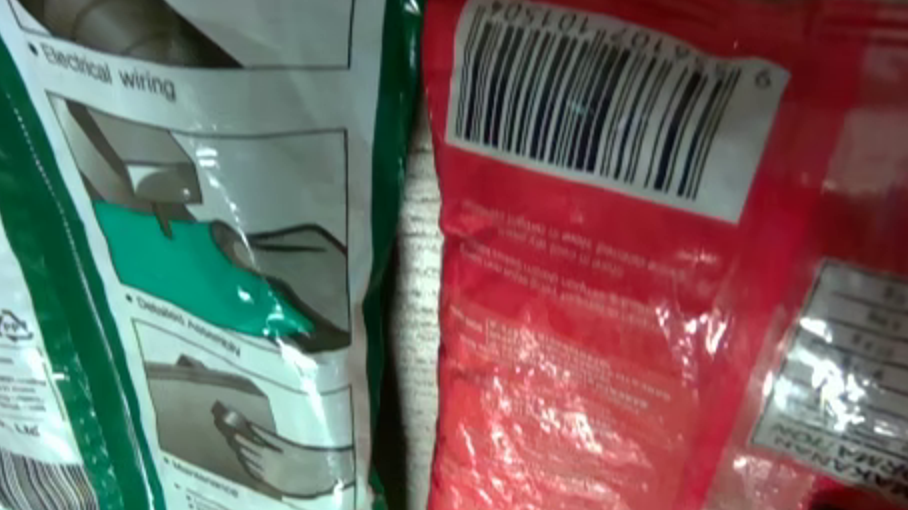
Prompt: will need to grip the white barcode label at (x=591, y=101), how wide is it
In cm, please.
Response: 2.0 centimeters

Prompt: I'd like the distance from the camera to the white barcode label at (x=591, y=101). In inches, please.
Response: 3.2 inches

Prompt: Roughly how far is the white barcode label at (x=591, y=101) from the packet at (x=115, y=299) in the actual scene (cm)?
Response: 9.4 centimeters

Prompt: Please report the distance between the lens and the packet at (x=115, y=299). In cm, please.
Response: 12.2 centimeters

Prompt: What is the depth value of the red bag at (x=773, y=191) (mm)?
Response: 77 millimeters

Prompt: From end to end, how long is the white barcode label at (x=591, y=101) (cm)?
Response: 4.1 centimeters

